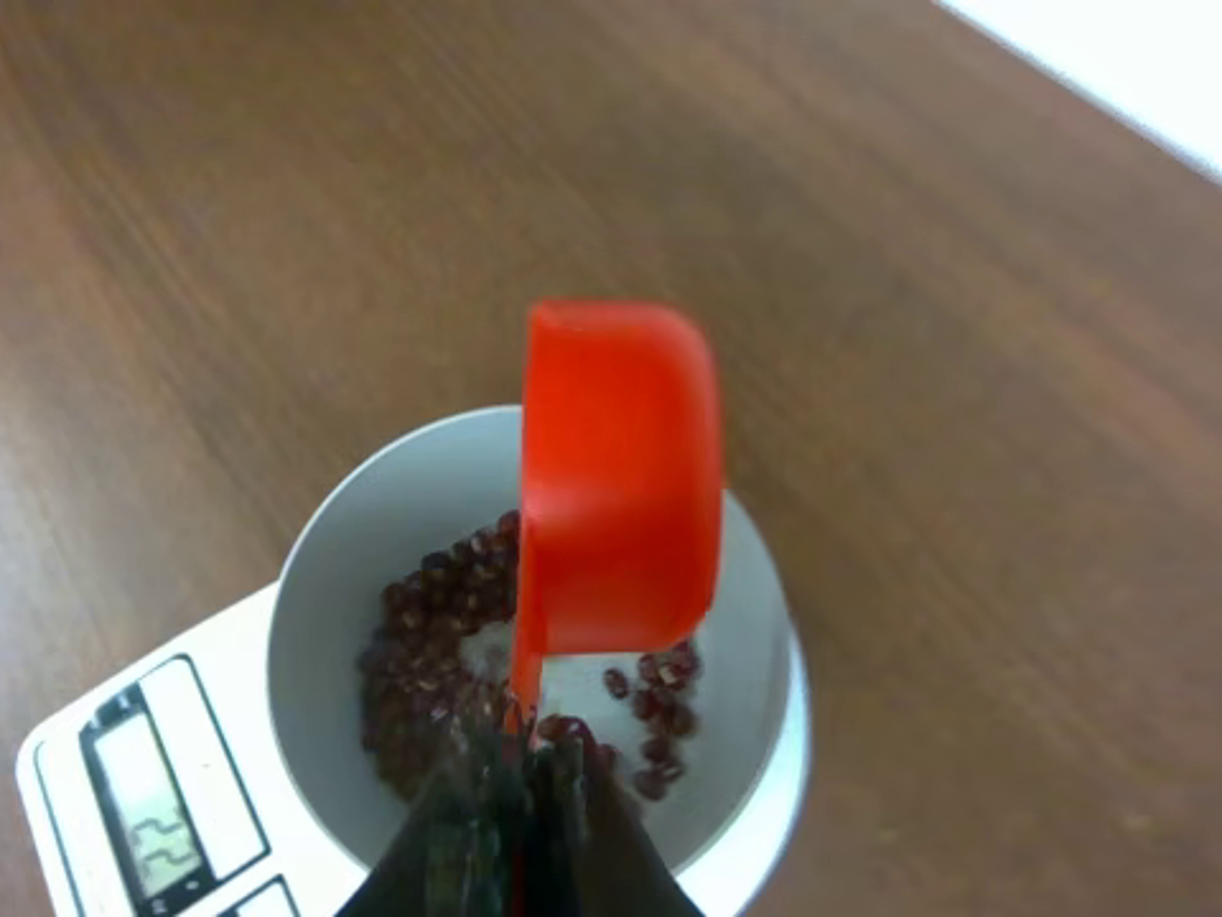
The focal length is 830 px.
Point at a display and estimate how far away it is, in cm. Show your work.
Pixel: (161, 841)
Endpoints: (117, 816), (176, 793)
Apparent size = √((176 − 117)² + (816 − 793)²) = 63 px
True size ≈ 1.9 cm
Depth = focal length × true size / apparent size = 830 × 1.9 / 63 = 25.0 cm
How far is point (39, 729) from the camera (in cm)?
25.4
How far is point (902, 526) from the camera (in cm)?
28.8
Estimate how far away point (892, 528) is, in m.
0.29
